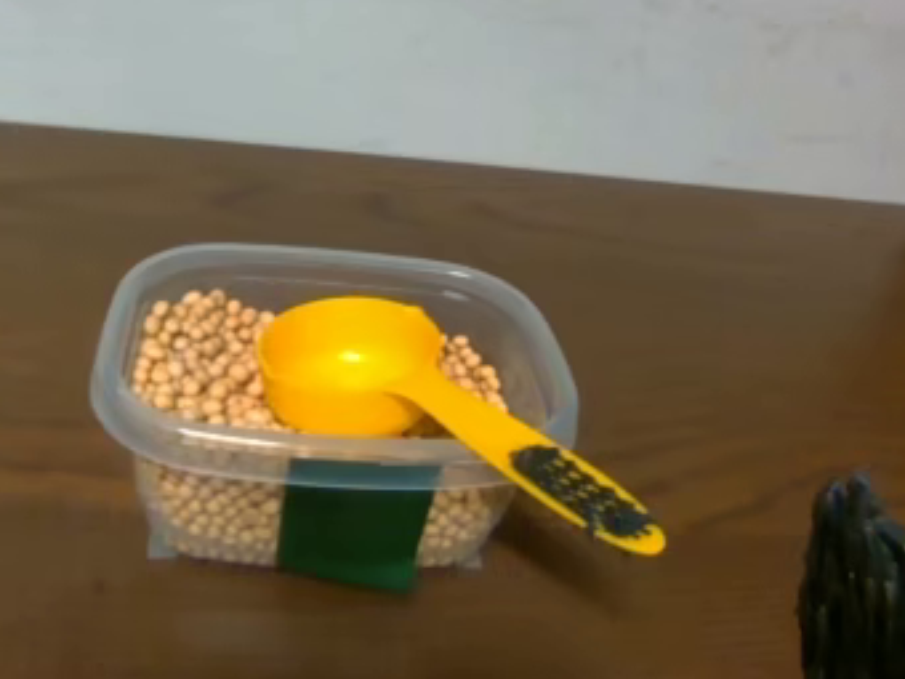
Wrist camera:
The yellow scoop seen at (350, 352) is located 213 mm from the end effector's fingertips.
